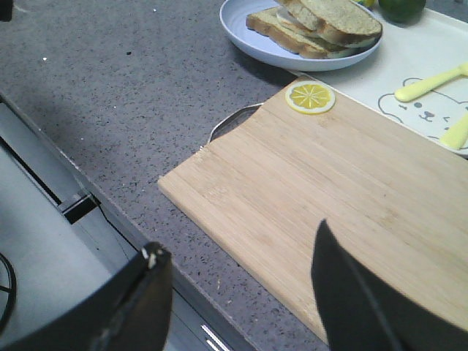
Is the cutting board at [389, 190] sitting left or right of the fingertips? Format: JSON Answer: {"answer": "right"}
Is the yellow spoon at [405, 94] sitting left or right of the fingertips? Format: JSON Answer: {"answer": "right"}
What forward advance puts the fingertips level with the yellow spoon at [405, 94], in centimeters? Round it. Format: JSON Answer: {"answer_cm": 35}
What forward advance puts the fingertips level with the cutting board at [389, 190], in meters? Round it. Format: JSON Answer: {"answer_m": 0.22}
